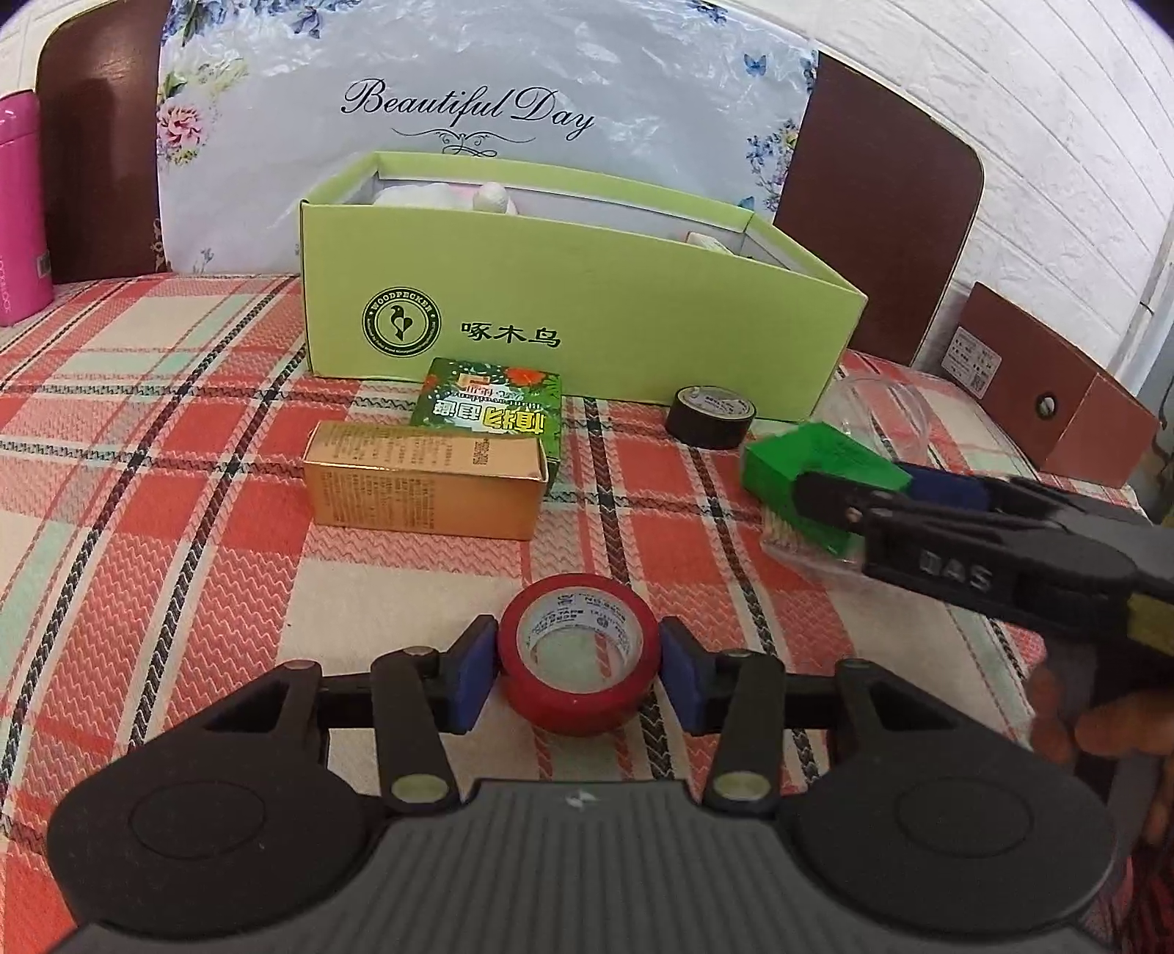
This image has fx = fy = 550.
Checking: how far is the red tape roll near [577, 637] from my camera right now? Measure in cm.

Approximately 15.8 cm

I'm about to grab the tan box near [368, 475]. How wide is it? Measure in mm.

Approximately 36 mm

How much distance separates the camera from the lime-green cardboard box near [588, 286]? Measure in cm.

Approximately 22.8 cm

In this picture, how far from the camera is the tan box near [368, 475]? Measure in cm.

Approximately 16.8 cm

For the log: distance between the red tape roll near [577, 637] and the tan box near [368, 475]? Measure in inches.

Approximately 3.3 in

